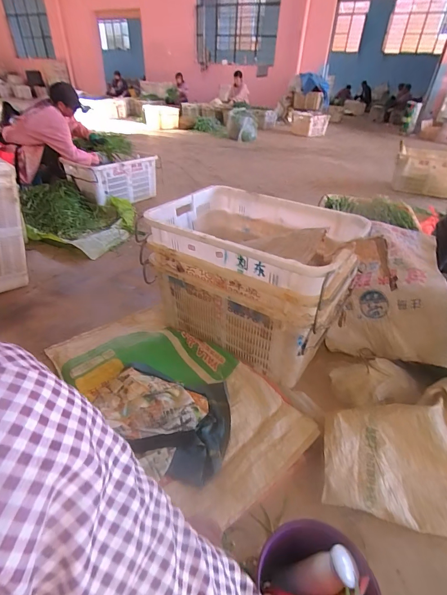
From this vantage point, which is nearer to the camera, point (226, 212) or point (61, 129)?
point (226, 212)

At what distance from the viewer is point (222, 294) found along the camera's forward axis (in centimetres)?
106.0

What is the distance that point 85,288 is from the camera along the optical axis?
1.699m

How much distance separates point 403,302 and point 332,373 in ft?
1.224

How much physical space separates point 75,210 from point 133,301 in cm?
114.7

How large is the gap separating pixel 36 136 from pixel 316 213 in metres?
2.038

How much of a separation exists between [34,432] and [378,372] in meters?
1.185

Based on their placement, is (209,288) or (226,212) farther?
(226,212)

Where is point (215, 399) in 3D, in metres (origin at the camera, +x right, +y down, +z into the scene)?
(-0.025, 0.340, 1.073)

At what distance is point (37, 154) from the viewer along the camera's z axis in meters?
2.268

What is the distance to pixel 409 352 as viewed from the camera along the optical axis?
1.195 metres

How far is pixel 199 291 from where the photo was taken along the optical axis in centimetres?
112.0

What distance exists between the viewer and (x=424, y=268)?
1.207 m

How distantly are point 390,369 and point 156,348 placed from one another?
0.852 meters

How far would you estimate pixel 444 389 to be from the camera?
977mm

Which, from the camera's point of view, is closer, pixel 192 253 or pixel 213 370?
pixel 192 253

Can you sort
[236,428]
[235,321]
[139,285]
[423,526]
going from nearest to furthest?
1. [423,526]
2. [236,428]
3. [235,321]
4. [139,285]

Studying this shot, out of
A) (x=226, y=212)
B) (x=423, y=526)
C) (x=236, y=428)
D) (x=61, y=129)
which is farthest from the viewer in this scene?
(x=61, y=129)

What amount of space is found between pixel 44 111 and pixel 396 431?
2.601 meters

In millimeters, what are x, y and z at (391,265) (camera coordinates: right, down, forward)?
(650, -125, 1239)

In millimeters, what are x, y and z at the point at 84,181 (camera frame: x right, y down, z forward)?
(-1013, -848, 2336)

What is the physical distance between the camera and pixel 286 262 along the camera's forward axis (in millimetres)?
855

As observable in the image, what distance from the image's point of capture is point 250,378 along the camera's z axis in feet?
3.759
